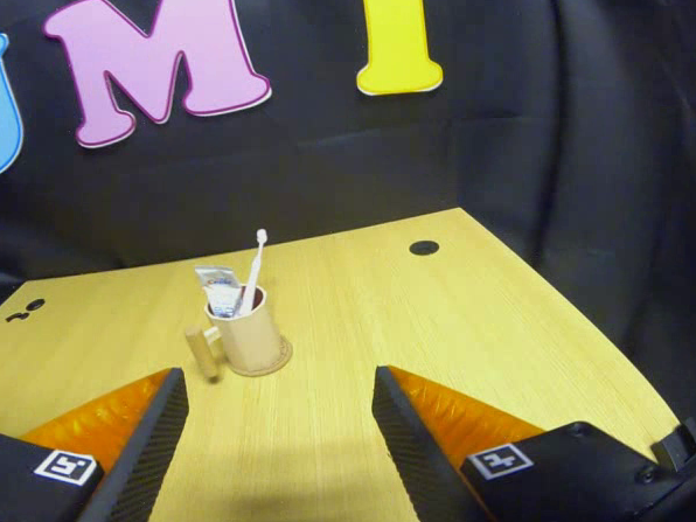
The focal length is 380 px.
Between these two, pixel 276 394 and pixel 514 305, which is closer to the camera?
pixel 276 394

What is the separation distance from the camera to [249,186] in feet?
2.226

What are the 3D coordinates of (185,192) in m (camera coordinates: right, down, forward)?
(-0.307, -0.146, 0.653)

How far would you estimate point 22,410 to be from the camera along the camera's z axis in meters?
0.352

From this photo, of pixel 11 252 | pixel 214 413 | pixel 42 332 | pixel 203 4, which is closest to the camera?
pixel 214 413

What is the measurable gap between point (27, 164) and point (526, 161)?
104.2 cm

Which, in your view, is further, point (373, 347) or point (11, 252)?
point (11, 252)

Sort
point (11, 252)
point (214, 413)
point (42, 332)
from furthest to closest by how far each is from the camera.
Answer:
point (11, 252)
point (42, 332)
point (214, 413)

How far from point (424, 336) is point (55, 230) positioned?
771 mm

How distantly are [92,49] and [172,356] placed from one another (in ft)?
1.918

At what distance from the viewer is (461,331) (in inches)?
18.95

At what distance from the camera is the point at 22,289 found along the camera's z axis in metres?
0.694

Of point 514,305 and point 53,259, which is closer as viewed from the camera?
point 514,305

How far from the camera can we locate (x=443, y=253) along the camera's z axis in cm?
66.4

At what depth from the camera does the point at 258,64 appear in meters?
0.535

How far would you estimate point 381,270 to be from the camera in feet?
2.121

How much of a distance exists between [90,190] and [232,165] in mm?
296

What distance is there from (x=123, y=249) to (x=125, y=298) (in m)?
0.153

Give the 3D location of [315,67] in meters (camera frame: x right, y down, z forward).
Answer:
(-0.040, -0.373, 0.564)

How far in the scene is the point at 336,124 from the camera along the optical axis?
0.640 metres

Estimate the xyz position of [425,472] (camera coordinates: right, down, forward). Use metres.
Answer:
(0.026, 0.069, 0.091)

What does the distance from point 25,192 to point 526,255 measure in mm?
1140

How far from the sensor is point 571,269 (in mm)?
744
